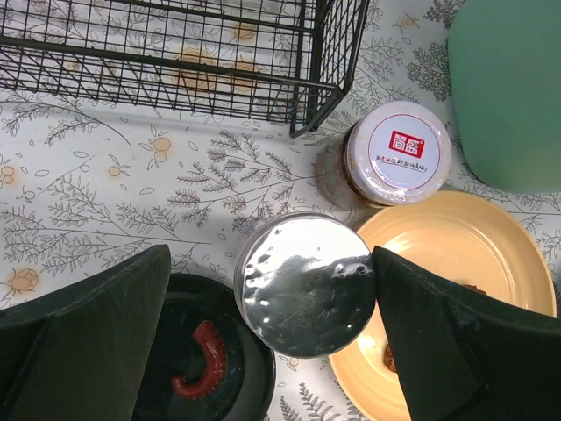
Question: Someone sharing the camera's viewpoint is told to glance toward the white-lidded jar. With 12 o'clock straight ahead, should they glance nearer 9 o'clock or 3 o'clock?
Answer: 3 o'clock.

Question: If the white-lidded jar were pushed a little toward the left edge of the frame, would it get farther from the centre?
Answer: No.

